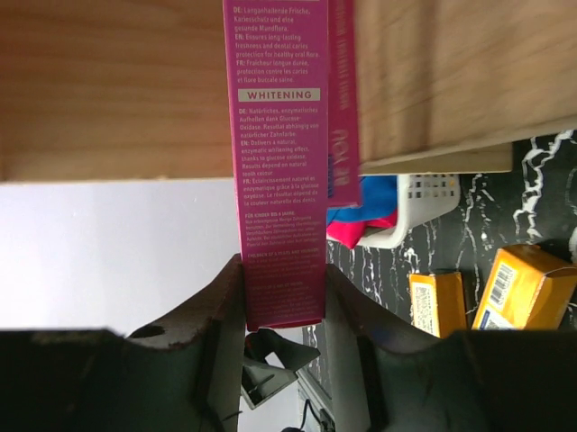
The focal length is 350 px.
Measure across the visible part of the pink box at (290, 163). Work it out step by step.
Actual span ≈ 3.2 cm
Opposite edges: (233, 165), (326, 163)
Apparent span = sqrt((326 - 233)^2 + (165 - 163)^2) = 93 px
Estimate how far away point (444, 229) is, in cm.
43.5
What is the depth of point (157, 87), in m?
0.242
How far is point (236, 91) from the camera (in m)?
0.112
